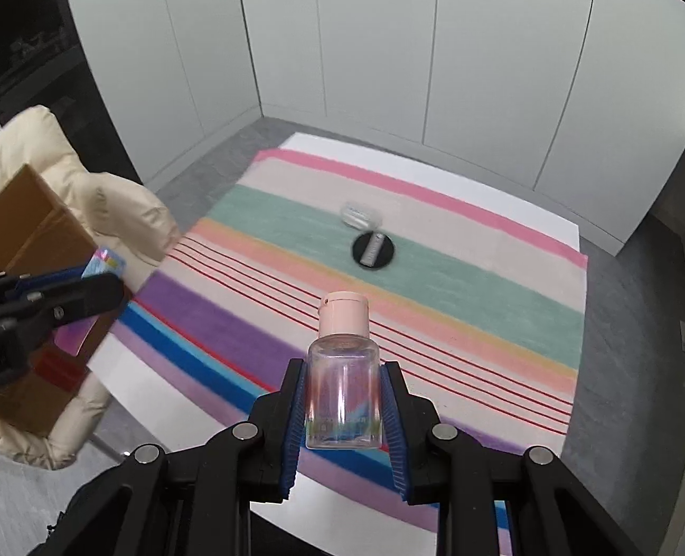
Relative to the camera, point (588, 142) sits at a depth of 75.1 centimetres.
The camera sees the pale pink cap at (344, 315) at a depth of 12.1 centimetres.
The distance between the camera and point (112, 323) comes out to 38.3 centimetres.
The photo places point (533, 163) at a depth of 95.0 centimetres.
In terms of distance to the camera, between point (346, 411) and point (80, 144) the larger belongs to point (80, 144).
Of point (228, 154) and point (287, 412), the camera is farther from point (228, 154).
